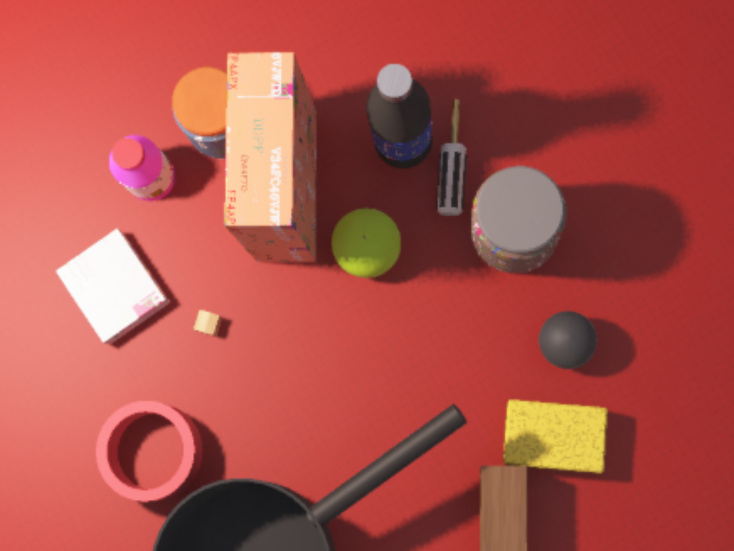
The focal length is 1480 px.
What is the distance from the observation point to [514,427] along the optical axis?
1438 millimetres

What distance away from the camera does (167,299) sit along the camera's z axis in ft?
4.935

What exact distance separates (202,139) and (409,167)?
21.8 centimetres

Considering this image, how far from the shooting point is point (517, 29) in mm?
1526

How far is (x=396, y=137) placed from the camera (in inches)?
54.15

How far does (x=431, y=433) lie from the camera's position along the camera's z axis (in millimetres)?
1356

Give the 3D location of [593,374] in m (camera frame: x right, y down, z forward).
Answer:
(0.225, 0.099, 1.474)

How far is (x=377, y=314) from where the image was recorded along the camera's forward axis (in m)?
1.494

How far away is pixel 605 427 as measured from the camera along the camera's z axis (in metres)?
1.434

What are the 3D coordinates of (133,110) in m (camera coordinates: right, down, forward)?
(-0.243, -0.172, 1.538)

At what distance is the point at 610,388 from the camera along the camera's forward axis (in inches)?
57.91

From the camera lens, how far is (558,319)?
4.711 ft

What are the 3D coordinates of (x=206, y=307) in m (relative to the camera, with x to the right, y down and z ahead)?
(-0.164, 0.033, 1.505)
